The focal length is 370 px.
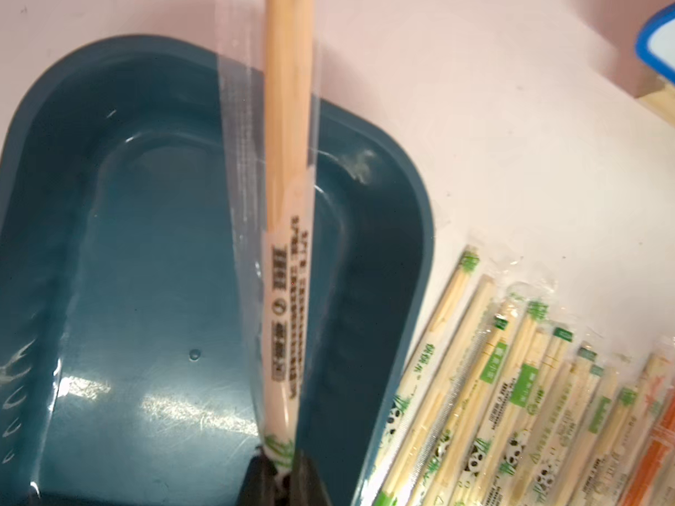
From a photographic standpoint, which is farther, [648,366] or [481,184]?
[648,366]

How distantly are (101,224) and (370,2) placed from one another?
0.180m

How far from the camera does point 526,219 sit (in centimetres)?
26.6

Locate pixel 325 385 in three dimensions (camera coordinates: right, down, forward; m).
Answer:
(-0.008, 0.069, 0.205)

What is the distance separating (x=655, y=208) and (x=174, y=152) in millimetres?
332

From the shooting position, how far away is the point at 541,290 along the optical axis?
277 mm

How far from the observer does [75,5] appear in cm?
15.8

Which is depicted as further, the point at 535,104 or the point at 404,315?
the point at 535,104

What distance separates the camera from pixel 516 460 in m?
0.281

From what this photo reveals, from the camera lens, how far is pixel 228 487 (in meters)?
0.202

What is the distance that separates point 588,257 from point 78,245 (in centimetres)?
32.3

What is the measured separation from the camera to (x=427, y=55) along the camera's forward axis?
0.228m

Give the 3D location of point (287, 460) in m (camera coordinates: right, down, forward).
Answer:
(-0.012, 0.046, 0.085)

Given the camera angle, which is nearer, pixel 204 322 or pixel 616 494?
pixel 204 322

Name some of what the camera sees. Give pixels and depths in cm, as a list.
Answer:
- storage box [33,288]: 14.2 cm

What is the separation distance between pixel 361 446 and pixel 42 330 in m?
0.159

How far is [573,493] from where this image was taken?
0.306 m

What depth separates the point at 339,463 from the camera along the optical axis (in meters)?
0.181
